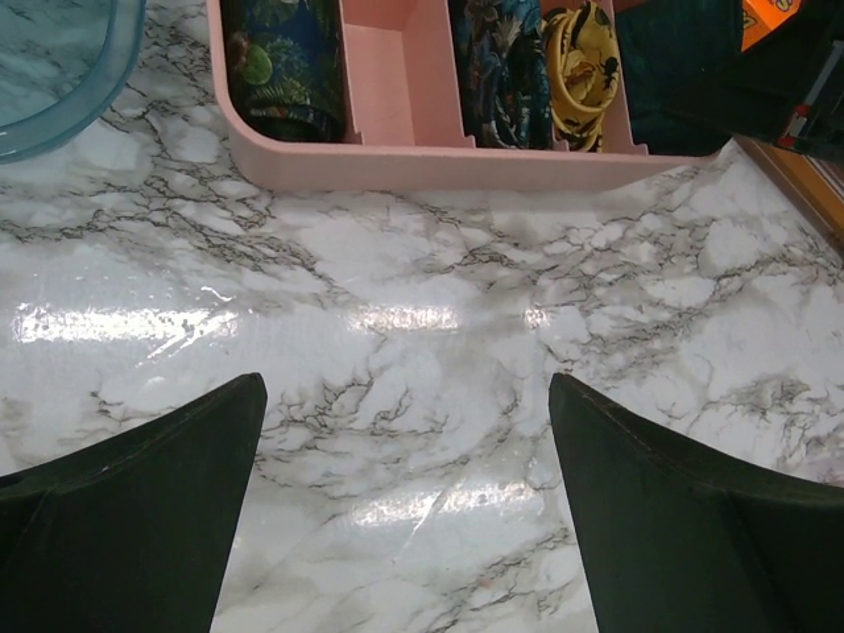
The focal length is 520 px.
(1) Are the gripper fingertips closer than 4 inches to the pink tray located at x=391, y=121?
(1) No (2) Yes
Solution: 1
